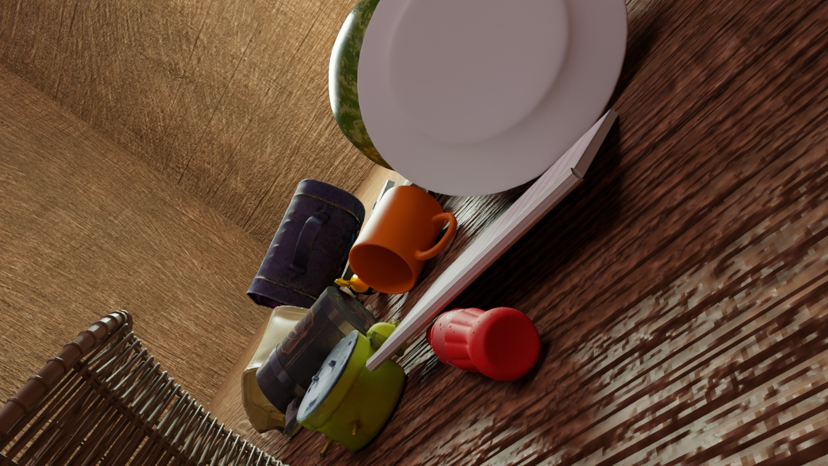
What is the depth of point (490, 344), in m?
0.329
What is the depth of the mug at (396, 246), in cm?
64.3
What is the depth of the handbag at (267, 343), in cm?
70.7
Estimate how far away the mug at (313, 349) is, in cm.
55.9
